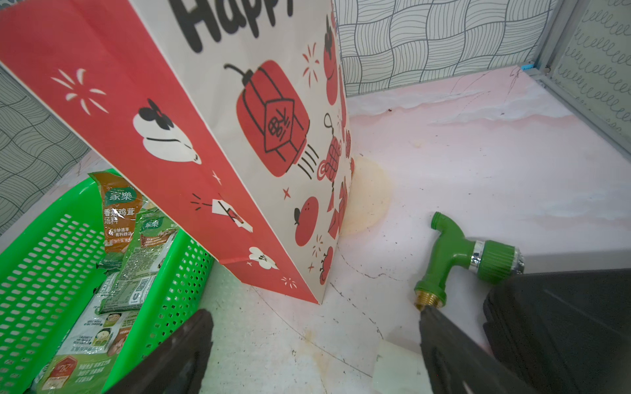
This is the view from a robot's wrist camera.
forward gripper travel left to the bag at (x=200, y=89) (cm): 2.9
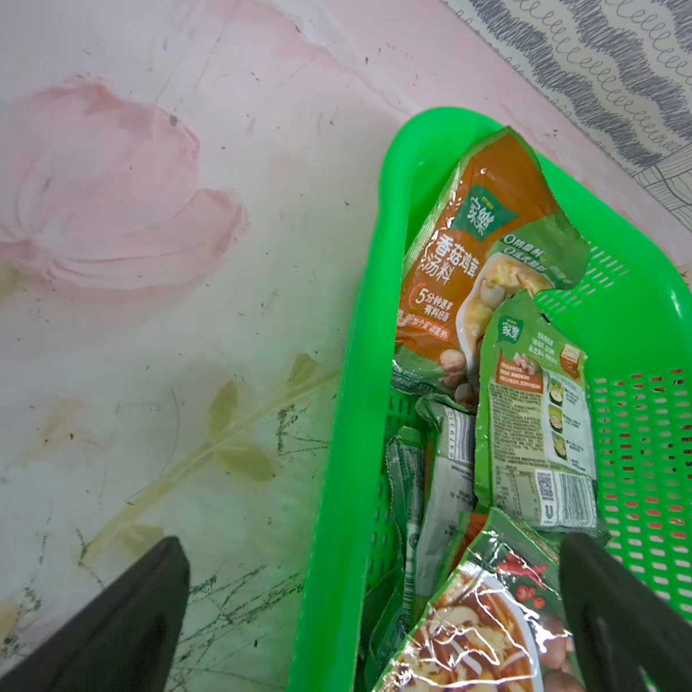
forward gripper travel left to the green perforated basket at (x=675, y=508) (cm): 11.0
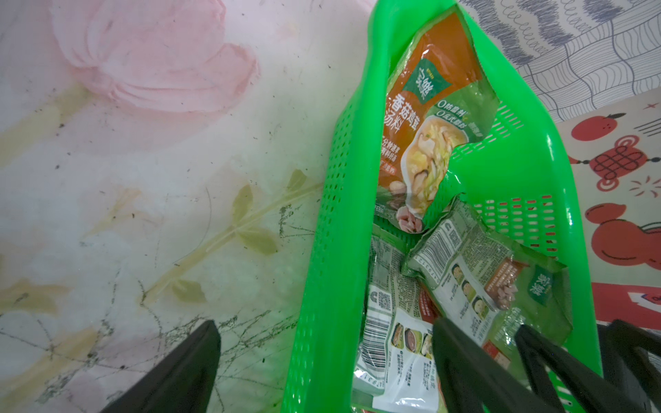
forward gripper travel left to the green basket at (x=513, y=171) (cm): 17.9
